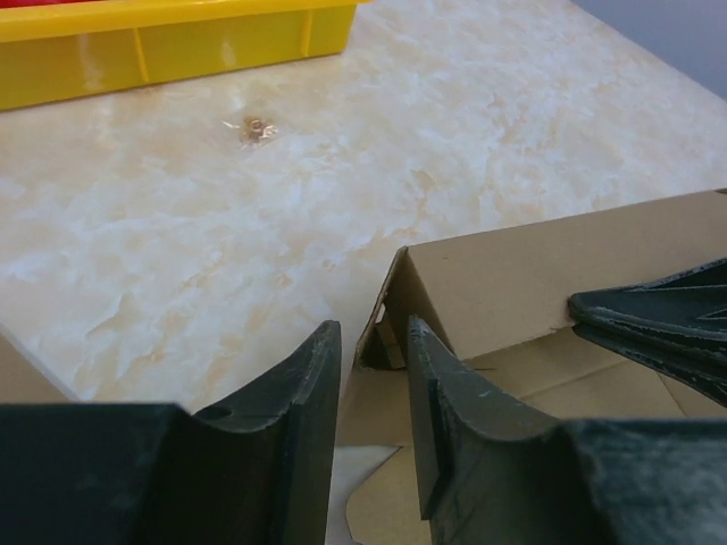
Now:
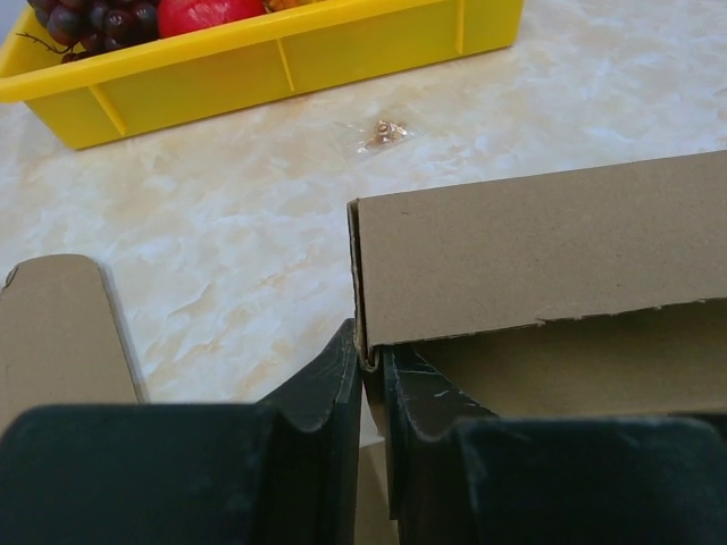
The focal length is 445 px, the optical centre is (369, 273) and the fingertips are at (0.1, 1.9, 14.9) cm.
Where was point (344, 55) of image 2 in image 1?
[200, 49]
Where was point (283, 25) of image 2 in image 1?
[141, 15]
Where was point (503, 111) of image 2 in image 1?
[352, 113]
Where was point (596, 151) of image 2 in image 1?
[429, 149]
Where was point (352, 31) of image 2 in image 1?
[207, 27]
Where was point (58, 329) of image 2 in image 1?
out of view
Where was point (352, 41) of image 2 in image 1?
[207, 36]
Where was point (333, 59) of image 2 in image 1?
[189, 52]
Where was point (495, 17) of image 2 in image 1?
[334, 28]
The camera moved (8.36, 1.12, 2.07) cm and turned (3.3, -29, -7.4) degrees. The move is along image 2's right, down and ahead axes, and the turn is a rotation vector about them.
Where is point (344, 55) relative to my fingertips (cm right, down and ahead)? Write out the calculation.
Match in image 1: (200, 49)
Lens distortion: small
Without the rotation = (200, 49) rotated by (-3.3, 29, 7.4) degrees = (460, 85)
Shift in x = 460 − 344 = 116 px
Pixels from centre = 460 − 369 = 91 px
Depth = (focal length × move right − pixels from centre × move ahead) / shift = (445 × 8.36 − 91 × 2.07) / 116 = (3720.2 − 188.37) / 116 = 3531.83 / 116 = 30.4 cm
Right of the camera = (x − centre x) × depth / focal length = (344 − 369) × 30.4 / 445 = -1.7 cm
Down from the camera = (y − centre y) × depth / focal length = (55 − 273) × 30.4 / 445 = -14.9 cm
From the fingertips = (right, down, depth) − fingertips = (-1.7, -14.9, 30.4) − (0.1, 1.9, 14.9) = (-1.8, -16.8, 15.5) cm
Between the fingers? no
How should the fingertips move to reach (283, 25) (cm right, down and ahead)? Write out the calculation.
Match in image 1: (141, 15)
Lens distortion: small
Without the rotation = (141, 15) rotated by (-3.3, 29, 7.4) degrees = (414, 60)
Shift in x = 414 − 283 = 131 px
Pixels from centre = 414 − 369 = 45 px
Depth = (focal length × move right − pixels from centre × move ahead) / shift = (445 × 8.36 − 45 × 2.07) / 131 = (3720.2 − 93.15) / 131 = 3627.05 / 131 = 27.7 cm
Right of the camera ≈ -5.4 cm
Down from the camera ≈ -15.6 cm
From the fingertips = (right, down, depth) − fingertips = (-5.4, -15.6, 27.7) − (0.1, 1.9, 14.9) = (-5.5, -17.5, 12.8) cm
Between the fingers? no
